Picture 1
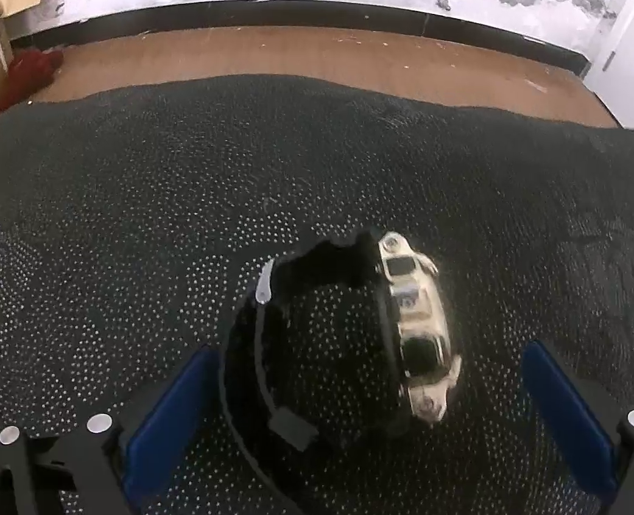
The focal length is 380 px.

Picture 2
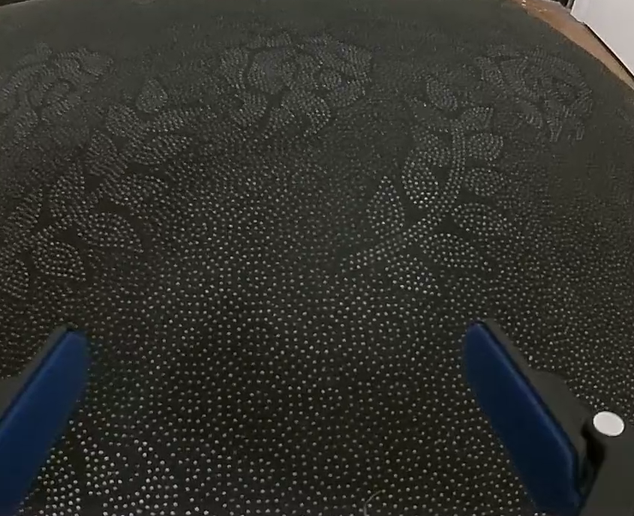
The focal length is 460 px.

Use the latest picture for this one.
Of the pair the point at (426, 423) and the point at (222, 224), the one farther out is the point at (222, 224).
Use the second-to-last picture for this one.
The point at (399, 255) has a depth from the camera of 0.09m.
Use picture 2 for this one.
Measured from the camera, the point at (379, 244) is 0.19m away.
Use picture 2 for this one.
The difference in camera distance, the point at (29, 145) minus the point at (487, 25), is -0.11m.
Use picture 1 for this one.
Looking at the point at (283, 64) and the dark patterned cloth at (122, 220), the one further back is the point at (283, 64).
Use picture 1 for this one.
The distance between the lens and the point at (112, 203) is 0.15m.
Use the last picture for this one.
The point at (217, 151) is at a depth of 0.21m.
